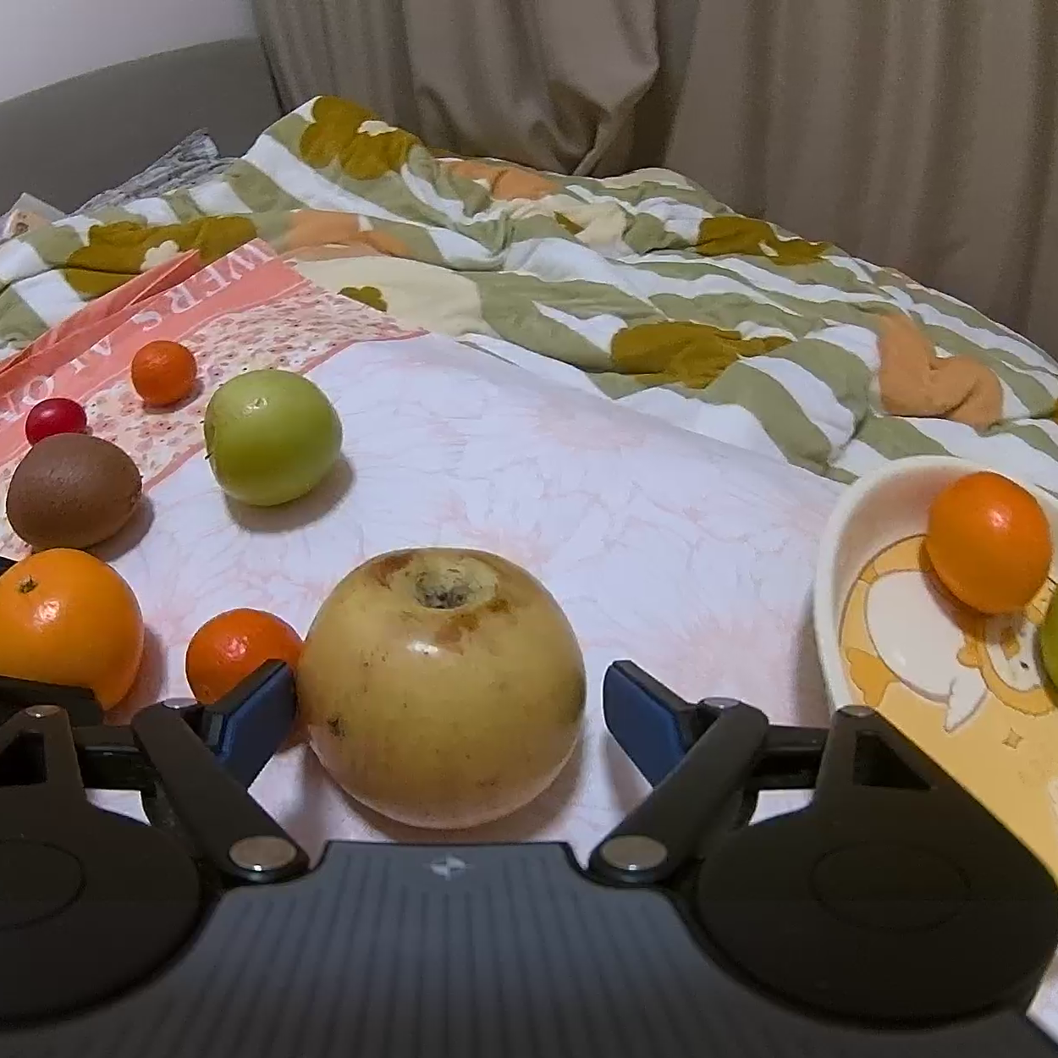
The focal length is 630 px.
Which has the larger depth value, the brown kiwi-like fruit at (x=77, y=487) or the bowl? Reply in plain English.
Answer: Between the brown kiwi-like fruit at (x=77, y=487) and the bowl, the more distant from the lens is the brown kiwi-like fruit.
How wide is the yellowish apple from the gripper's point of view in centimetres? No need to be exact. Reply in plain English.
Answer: In reality, the yellowish apple is 7 centimetres wide.
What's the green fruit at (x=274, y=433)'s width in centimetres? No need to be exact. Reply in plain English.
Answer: The real-world width of the green fruit at (x=274, y=433) is close to 5 centimetres.
